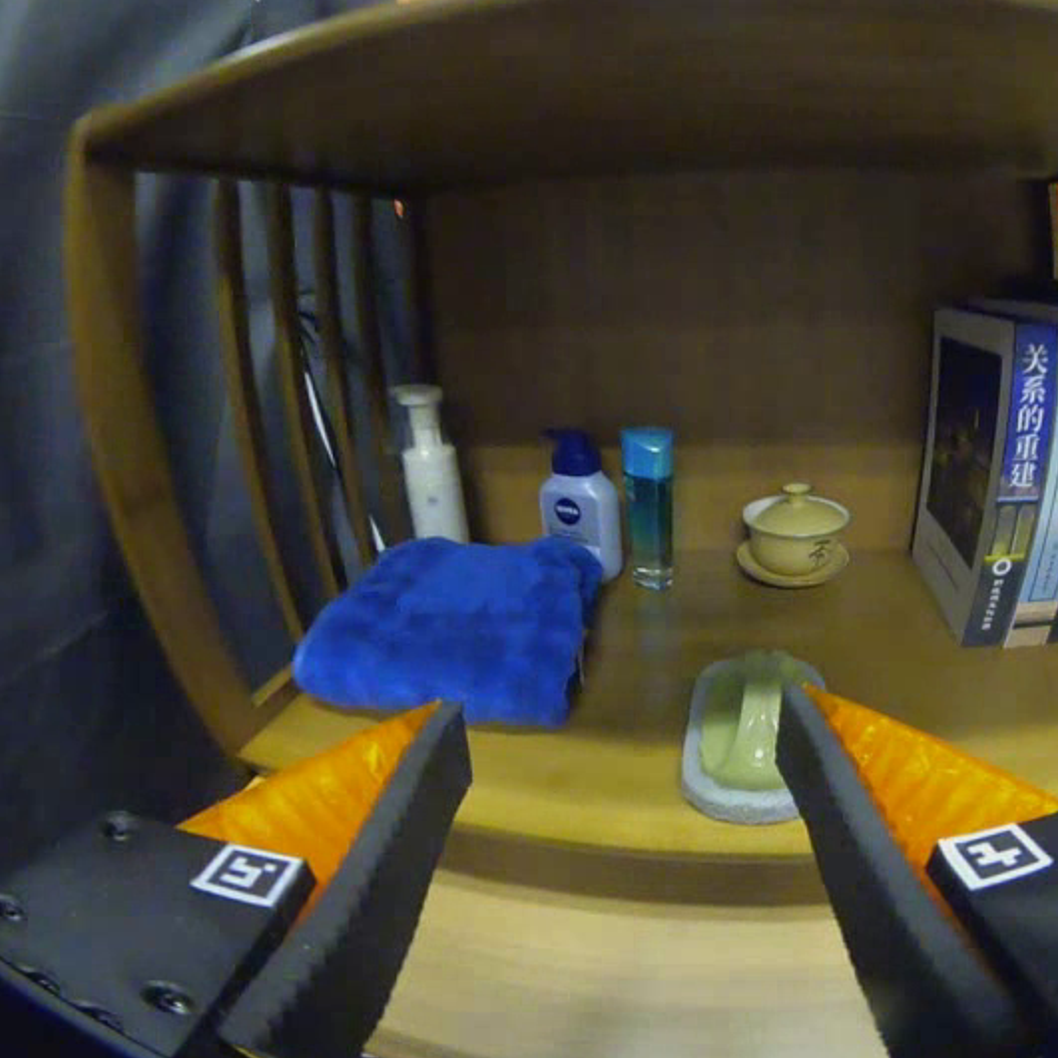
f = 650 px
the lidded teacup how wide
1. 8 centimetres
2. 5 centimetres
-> 1.
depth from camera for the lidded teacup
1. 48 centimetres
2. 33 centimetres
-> 1.
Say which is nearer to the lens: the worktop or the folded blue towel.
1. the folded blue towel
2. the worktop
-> 2.
